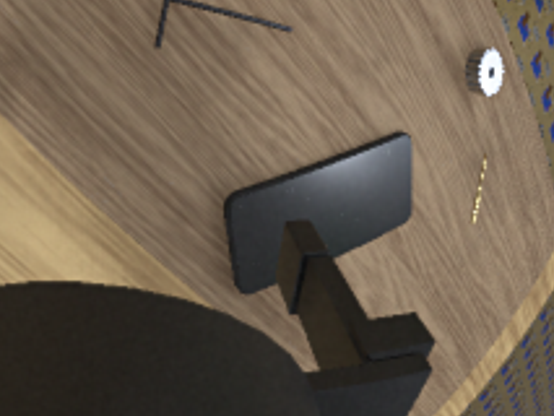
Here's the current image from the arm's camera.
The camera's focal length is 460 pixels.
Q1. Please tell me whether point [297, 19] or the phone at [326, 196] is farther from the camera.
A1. The phone at [326, 196].

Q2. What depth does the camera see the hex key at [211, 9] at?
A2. 8.7 inches from the camera.

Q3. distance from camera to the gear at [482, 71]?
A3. It's about 13.1 inches away.

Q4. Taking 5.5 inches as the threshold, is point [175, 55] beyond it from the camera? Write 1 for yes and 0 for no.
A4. 1

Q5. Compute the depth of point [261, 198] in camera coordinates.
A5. It's about 10.6 inches away.

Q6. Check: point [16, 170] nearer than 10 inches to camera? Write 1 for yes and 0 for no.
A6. 1

